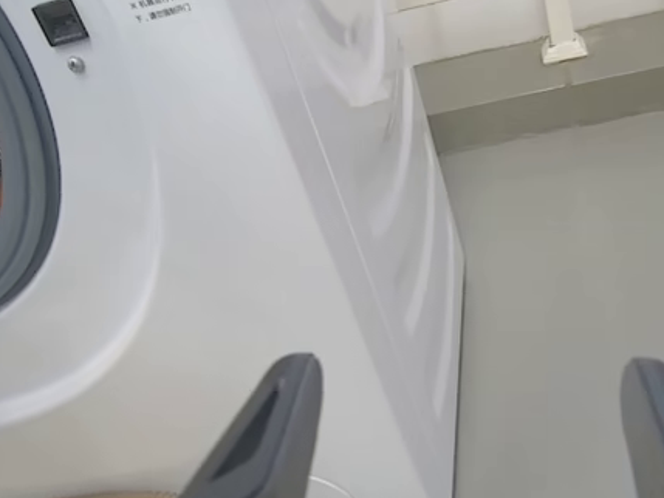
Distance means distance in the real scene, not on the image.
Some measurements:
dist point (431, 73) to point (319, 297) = 829 mm
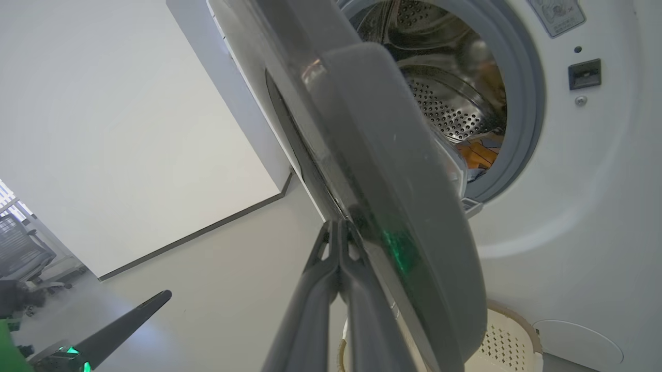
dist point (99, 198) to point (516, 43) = 2088 mm
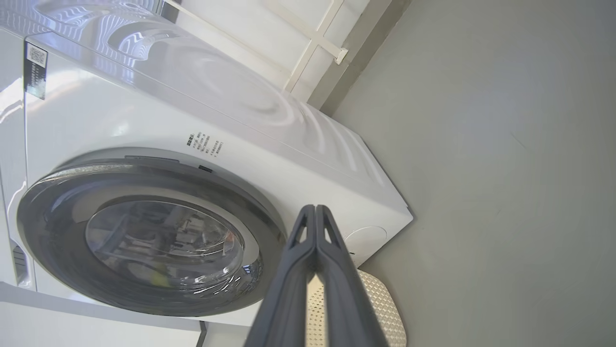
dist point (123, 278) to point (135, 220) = 190 mm
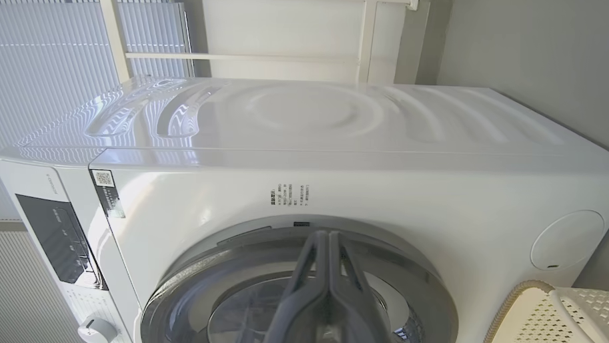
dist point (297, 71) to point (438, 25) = 454 mm
